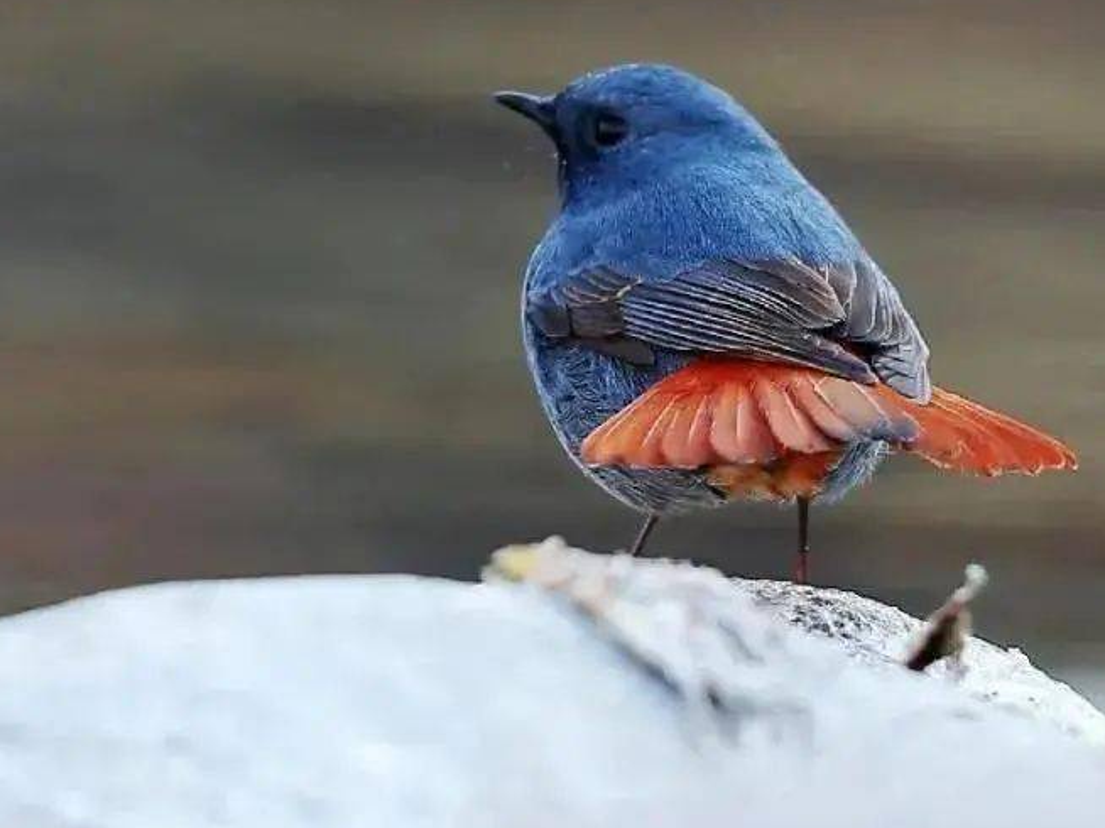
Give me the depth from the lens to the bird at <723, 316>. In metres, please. 0.506
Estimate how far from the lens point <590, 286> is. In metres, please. 0.531
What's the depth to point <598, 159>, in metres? 0.551
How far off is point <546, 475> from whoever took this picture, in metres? 0.726
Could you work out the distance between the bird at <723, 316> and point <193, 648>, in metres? 0.166
